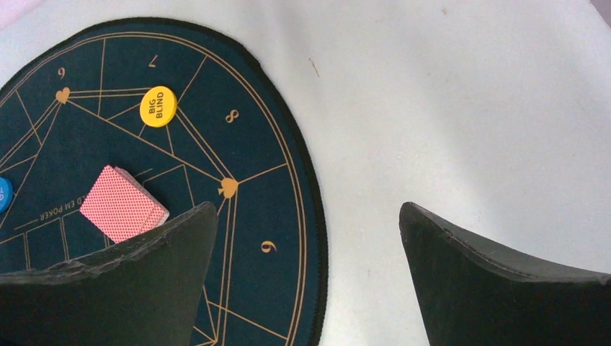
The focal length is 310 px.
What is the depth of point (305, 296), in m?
0.29
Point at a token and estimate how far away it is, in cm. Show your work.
Pixel: (158, 104)
Edge pixels: (158, 86), (158, 127)
Apparent size = 127 - 86 = 41 px
Physical size ≈ 5.2 cm
Distance = focal length × physical size / apparent size = 310 × 5.2 / 41 = 39.3 cm
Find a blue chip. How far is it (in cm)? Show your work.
Pixel: (5, 184)
Edge pixels: (6, 179), (6, 209)
Apparent size = 209 - 179 = 30 px
Physical size ≈ 4.0 cm
Distance = focal length × physical size / apparent size = 310 × 4.0 / 30 = 41.3 cm
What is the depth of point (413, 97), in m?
0.30
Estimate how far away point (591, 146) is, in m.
0.25
